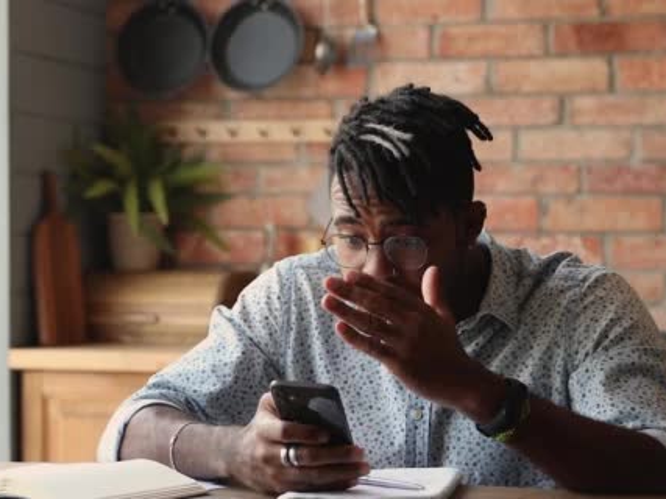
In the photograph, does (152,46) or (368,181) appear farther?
(152,46)

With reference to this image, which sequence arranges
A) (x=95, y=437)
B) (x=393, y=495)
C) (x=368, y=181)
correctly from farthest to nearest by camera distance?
(x=95, y=437) → (x=368, y=181) → (x=393, y=495)

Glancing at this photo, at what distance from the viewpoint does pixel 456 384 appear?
5.74 feet

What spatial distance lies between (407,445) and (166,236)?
1805 millimetres

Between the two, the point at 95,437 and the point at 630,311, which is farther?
the point at 95,437

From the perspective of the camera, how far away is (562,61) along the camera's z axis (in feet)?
11.5

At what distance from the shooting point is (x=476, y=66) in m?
3.57

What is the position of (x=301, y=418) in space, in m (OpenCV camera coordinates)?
(-0.04, 0.21, 1.76)

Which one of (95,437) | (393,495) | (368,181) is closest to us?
(393,495)

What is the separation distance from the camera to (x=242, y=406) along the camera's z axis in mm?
2230

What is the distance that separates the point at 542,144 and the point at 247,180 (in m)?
0.80

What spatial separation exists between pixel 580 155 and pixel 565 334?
4.88 ft

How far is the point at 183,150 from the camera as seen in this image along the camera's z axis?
379 centimetres

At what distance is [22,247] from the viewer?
344cm

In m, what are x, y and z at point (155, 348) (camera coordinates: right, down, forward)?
(-0.43, 0.24, 3.40)

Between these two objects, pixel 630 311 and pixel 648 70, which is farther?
pixel 648 70

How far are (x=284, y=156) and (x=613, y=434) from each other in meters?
2.03

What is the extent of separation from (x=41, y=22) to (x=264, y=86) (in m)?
0.61

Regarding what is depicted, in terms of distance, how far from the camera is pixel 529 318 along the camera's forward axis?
2.12m

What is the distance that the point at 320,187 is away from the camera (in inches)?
146

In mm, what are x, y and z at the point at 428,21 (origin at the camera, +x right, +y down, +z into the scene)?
(246, -591, 3598)

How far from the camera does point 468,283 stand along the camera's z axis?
7.04 feet

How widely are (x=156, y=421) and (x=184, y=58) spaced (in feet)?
6.26
